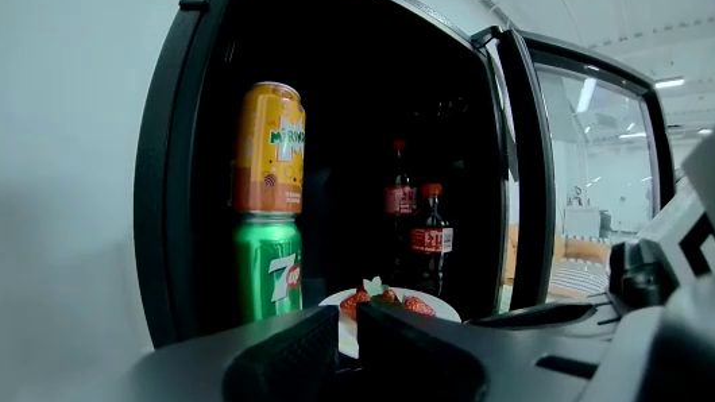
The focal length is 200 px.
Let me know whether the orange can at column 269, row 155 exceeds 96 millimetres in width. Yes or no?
No

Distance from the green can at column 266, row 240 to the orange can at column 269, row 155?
63 millimetres

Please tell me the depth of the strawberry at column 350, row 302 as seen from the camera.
200 millimetres

